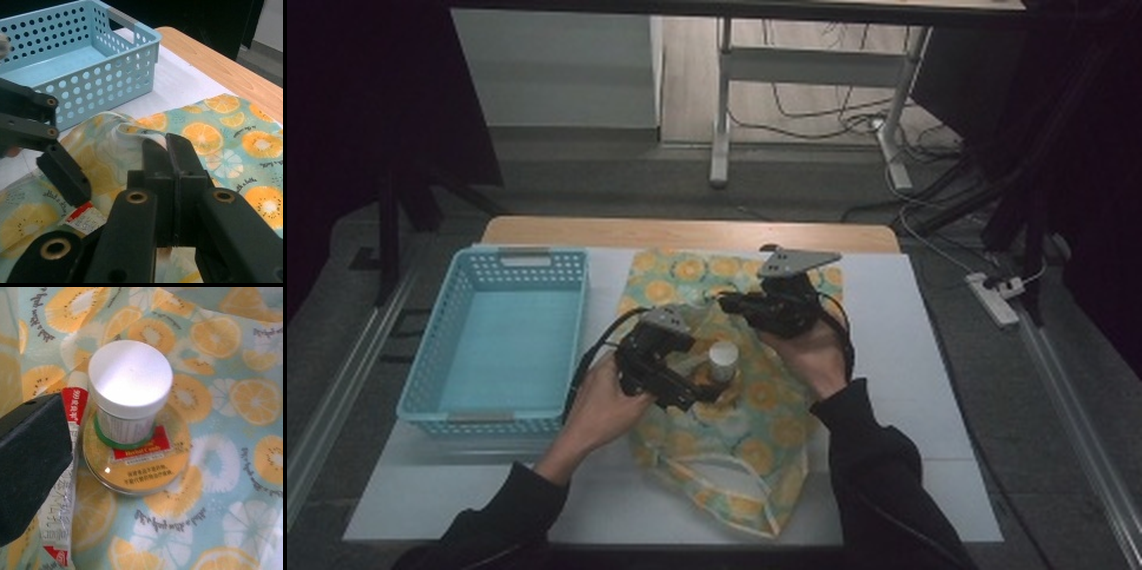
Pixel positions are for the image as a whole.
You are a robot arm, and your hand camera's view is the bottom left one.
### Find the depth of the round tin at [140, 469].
15.9 centimeters or so.

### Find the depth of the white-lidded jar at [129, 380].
12.3 centimeters or so.

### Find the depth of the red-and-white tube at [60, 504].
16.0 centimeters or so.

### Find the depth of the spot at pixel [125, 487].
15.3 centimeters or so.

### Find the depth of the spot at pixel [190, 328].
25.3 centimeters or so.

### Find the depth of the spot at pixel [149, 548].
16.0 centimeters or so.

